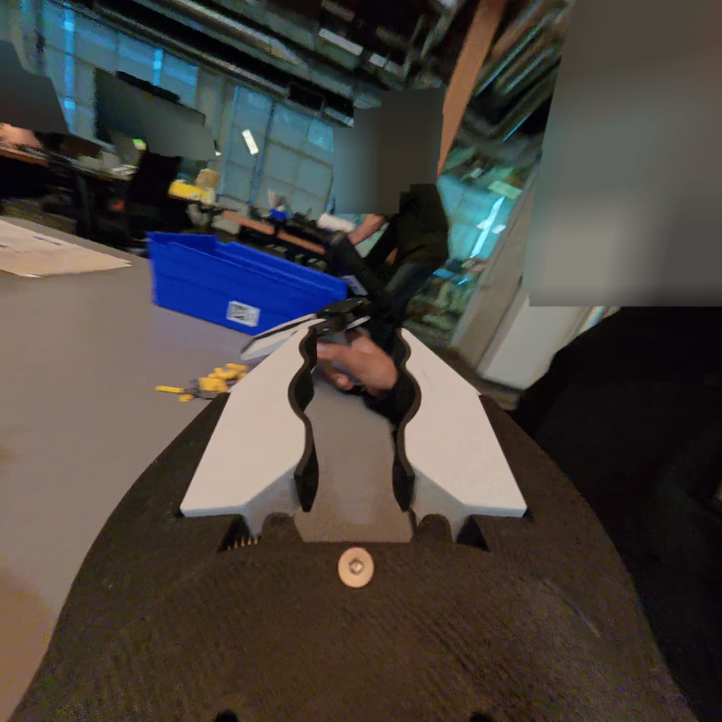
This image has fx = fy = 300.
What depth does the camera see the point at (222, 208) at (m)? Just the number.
3.76

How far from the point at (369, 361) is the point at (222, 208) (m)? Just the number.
4.25

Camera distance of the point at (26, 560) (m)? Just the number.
0.15

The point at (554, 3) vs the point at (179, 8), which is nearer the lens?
point at (554, 3)

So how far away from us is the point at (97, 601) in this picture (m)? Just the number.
0.05

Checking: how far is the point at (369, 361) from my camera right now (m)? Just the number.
0.37

